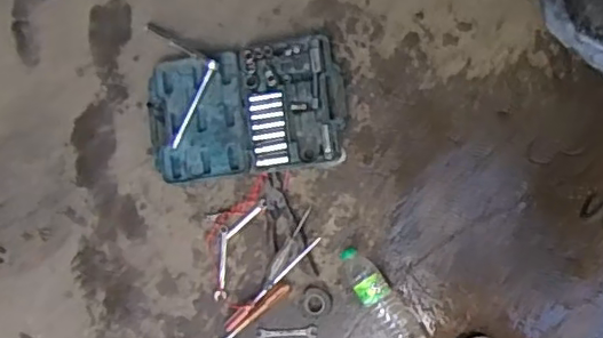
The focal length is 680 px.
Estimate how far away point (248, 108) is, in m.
1.30
